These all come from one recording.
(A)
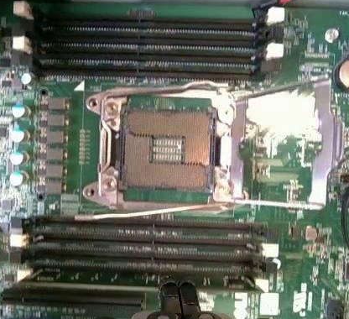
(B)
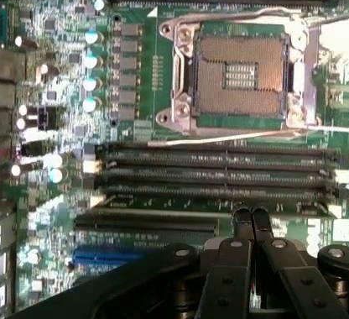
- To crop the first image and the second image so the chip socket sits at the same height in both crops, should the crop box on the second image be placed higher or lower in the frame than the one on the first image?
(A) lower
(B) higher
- B
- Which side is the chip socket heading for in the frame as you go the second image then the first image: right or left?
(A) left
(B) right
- A
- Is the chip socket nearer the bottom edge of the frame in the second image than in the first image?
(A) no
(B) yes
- A
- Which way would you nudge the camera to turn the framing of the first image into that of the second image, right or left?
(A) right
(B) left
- B
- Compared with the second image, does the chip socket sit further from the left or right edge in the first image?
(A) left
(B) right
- B
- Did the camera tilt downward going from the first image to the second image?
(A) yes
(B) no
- A
